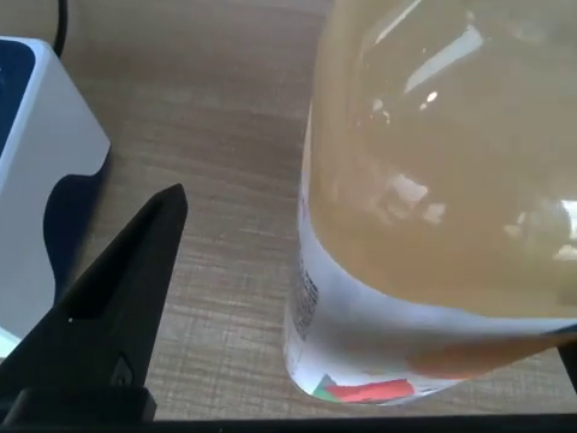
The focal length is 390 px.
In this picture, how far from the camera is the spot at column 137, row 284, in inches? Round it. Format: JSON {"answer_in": 4}
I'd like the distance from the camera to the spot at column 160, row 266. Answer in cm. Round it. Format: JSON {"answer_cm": 10}
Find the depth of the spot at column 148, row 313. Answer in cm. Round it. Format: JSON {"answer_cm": 10}
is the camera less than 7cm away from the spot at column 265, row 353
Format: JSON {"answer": false}
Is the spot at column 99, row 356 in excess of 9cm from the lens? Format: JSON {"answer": false}
